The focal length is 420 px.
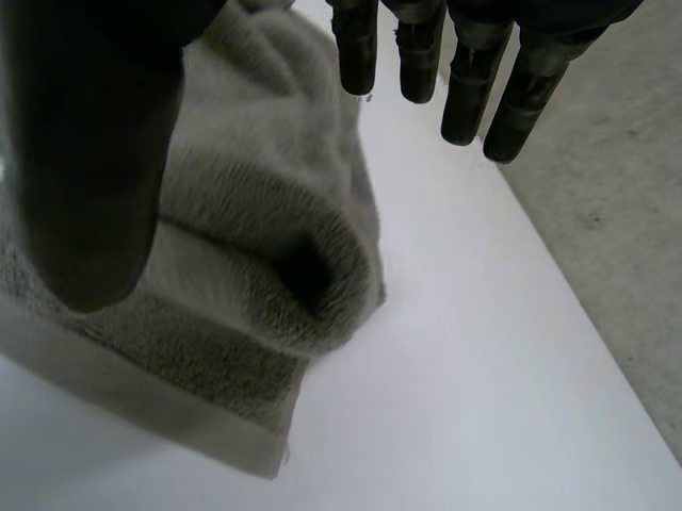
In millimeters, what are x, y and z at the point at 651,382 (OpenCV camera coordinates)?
(422, 175, 557)

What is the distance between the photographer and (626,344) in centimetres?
57.3

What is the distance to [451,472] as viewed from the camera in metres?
0.29

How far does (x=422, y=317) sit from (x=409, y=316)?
15 millimetres

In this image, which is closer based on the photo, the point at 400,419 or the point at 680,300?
the point at 400,419

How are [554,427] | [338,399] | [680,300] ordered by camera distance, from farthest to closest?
[680,300] > [554,427] > [338,399]

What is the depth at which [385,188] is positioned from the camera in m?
0.41

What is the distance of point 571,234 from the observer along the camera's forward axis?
60.6 centimetres

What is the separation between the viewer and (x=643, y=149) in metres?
0.54

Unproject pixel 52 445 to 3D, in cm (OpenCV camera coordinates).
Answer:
(-11.4, 7.7, 16.6)

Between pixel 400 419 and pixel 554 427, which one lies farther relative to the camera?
pixel 554 427

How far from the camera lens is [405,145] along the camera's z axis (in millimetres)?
480

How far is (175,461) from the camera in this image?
0.611 feet

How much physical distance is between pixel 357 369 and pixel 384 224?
0.15 m

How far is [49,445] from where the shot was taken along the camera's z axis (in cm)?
16.6

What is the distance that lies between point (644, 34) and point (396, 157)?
0.38 meters

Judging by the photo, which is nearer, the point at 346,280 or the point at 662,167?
the point at 346,280

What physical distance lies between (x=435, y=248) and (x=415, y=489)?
0.22 m

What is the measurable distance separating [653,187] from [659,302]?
0.15 meters

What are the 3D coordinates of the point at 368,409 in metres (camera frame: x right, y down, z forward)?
(0.020, 0.102, 0.271)

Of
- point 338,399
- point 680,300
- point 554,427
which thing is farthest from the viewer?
point 680,300

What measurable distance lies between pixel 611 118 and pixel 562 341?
1.019 ft

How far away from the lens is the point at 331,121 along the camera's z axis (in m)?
0.30
